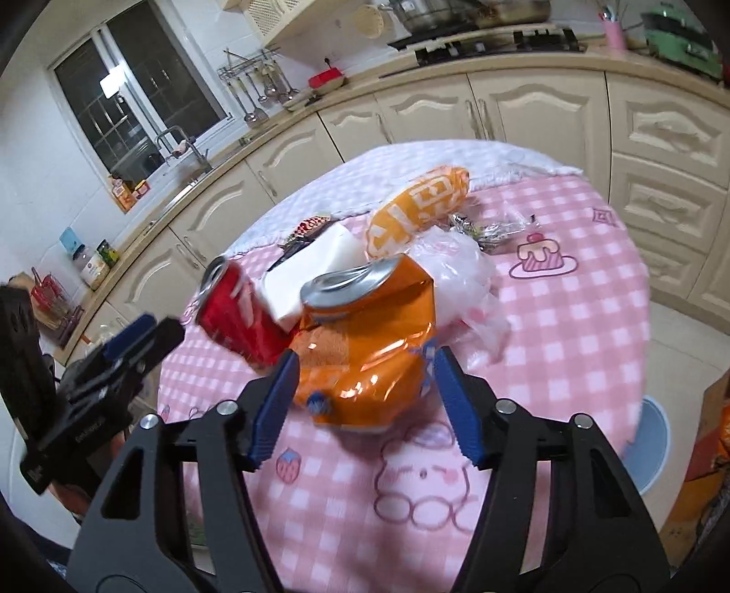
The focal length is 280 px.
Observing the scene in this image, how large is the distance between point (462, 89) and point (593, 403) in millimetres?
858

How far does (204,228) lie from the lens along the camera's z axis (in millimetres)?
1013

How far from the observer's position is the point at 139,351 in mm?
113

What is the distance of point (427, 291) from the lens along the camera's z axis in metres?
0.148

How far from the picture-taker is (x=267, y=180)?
1.136m

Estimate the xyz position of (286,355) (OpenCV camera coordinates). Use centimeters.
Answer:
(-3.4, 3.1, 11.1)

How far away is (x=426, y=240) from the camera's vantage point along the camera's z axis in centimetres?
18.8

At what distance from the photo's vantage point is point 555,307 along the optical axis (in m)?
0.152

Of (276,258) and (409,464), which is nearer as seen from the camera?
(409,464)

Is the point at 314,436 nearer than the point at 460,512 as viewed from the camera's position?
No

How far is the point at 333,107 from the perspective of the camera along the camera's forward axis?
3.580 feet

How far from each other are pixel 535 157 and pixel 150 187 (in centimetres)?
178.5

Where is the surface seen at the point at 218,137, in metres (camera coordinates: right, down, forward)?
(-0.903, -0.876, 1.381)

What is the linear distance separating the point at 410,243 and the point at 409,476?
0.495 feet

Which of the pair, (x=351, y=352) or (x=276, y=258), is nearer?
(x=351, y=352)

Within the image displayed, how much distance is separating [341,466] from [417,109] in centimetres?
100.2

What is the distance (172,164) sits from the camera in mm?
1253
